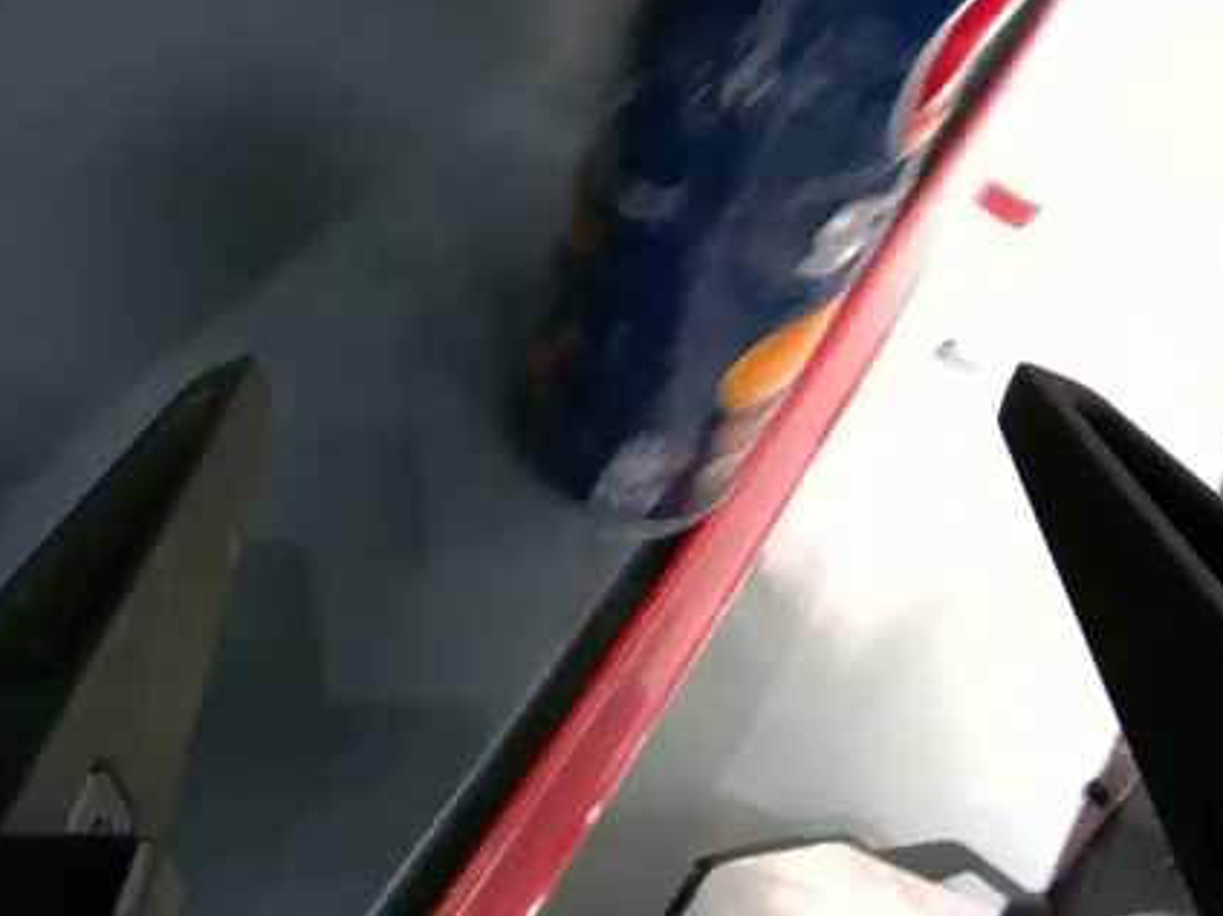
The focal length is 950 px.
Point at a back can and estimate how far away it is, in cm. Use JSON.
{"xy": [825, 4], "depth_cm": 12.7}
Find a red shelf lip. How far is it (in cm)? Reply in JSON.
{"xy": [498, 891], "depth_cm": 21.6}
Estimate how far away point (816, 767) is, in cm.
115.1
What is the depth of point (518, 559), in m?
0.244
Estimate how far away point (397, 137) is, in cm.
31.0
